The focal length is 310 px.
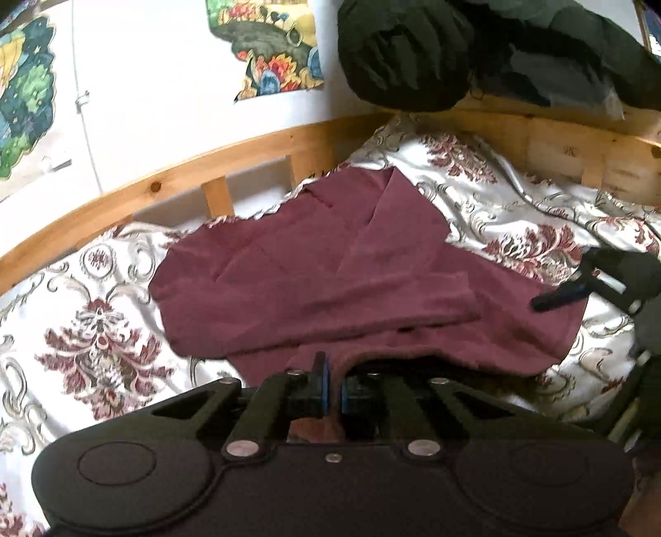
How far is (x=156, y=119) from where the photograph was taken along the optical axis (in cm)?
46.2

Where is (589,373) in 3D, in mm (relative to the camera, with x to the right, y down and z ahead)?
(256, 89, 220)

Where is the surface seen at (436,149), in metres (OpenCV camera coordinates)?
(0.203, -0.266, 0.546)

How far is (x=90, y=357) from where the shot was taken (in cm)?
25.5

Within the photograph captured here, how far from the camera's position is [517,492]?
40 millimetres

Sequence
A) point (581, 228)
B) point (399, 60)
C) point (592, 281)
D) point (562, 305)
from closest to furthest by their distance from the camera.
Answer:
point (592, 281) < point (562, 305) < point (581, 228) < point (399, 60)

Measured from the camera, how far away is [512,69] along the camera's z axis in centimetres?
40.4

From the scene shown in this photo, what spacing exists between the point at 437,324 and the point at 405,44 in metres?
0.430

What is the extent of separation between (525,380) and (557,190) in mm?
414

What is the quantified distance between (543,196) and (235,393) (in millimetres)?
603

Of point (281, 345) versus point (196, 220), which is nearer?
point (281, 345)

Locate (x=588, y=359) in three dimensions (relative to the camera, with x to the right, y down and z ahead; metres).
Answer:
(0.269, 0.079, 0.238)

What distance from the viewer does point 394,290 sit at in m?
0.368

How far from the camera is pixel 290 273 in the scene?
1.287ft

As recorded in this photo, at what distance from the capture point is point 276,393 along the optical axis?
88 millimetres

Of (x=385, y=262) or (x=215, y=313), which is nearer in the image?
(x=215, y=313)

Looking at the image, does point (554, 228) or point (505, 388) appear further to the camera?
point (554, 228)

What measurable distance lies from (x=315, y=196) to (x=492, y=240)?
324mm

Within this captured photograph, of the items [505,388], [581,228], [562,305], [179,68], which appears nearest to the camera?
[562,305]

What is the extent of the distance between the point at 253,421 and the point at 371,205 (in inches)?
17.59

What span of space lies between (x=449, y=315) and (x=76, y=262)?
51.6cm

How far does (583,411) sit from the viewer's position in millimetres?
189

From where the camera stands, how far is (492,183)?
520 millimetres
